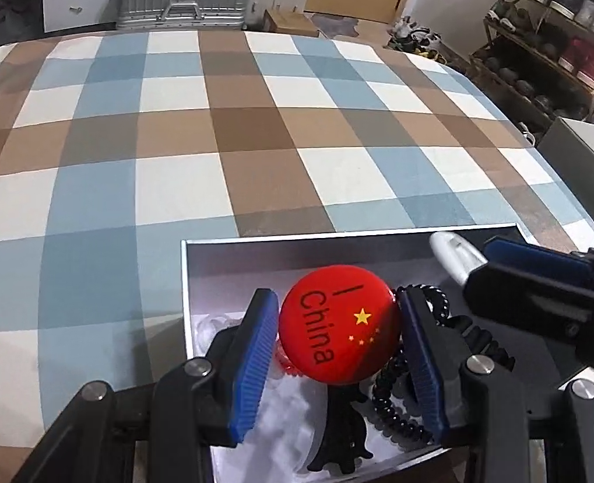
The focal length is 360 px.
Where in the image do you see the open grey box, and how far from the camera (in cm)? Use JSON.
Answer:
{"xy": [315, 247], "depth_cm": 15.3}

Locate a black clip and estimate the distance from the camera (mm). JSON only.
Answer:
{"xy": [344, 431], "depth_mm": 149}

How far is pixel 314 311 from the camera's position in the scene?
0.121 metres

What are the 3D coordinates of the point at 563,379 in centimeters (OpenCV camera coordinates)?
(12.8, 7.3, 13.2)

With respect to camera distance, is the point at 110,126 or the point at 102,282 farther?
the point at 110,126

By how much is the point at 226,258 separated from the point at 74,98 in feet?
0.858

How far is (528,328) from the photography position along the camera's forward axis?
0.094 meters

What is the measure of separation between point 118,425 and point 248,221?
170mm

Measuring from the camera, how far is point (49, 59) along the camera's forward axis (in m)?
0.299

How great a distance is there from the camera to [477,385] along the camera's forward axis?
0.226ft

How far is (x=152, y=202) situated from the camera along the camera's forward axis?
222 mm

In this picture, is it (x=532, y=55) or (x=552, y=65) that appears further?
(x=532, y=55)

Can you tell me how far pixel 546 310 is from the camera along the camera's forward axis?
0.087 metres

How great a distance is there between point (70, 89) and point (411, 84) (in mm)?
409

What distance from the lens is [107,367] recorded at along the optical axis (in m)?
0.153

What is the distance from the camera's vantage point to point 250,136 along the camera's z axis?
0.283 metres

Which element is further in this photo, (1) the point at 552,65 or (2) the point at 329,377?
(1) the point at 552,65

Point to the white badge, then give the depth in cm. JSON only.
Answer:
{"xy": [454, 254], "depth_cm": 12.0}

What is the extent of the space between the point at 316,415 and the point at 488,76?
1698 millimetres

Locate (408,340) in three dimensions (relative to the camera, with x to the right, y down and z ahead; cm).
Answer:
(3.3, 3.0, 10.2)
